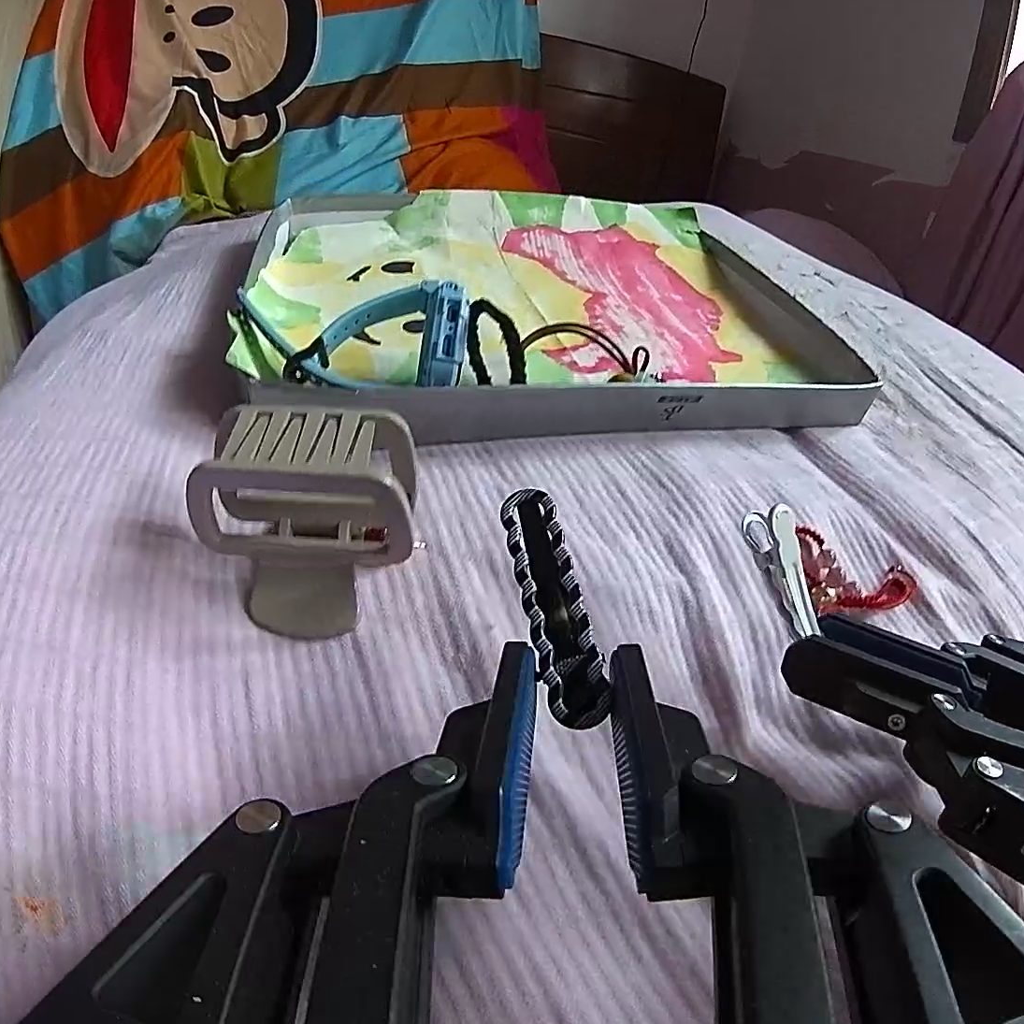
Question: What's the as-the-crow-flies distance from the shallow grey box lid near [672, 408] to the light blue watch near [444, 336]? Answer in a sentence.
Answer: The vector from the shallow grey box lid near [672, 408] to the light blue watch near [444, 336] has a length of 10.7 cm.

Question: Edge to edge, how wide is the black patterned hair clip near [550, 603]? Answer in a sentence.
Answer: Side to side, the width of the black patterned hair clip near [550, 603] is about 1.3 cm.

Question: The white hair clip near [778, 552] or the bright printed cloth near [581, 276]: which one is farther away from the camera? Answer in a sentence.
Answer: Between the white hair clip near [778, 552] and the bright printed cloth near [581, 276], the one lying at greater depth is the bright printed cloth.

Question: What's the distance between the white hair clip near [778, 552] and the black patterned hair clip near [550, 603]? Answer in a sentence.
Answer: The Euclidean distance from the white hair clip near [778, 552] to the black patterned hair clip near [550, 603] measures 11.9 cm.

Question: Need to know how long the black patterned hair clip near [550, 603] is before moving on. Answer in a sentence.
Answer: Lengthwise, the black patterned hair clip near [550, 603] comes in at around 5.7 cm.

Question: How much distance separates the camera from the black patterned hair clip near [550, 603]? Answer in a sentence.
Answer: From the viewpoint of this photo, the black patterned hair clip near [550, 603] is 12.4 cm away.

